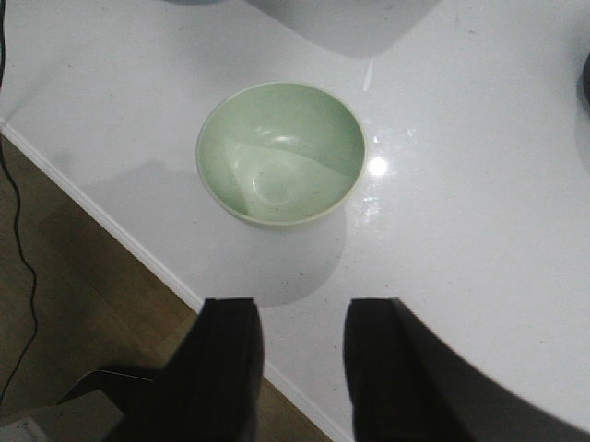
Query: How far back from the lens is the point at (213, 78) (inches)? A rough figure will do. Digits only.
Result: 18
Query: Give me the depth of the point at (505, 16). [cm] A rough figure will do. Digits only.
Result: 50
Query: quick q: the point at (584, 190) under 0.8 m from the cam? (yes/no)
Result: yes
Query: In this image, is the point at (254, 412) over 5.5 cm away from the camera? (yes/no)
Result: yes
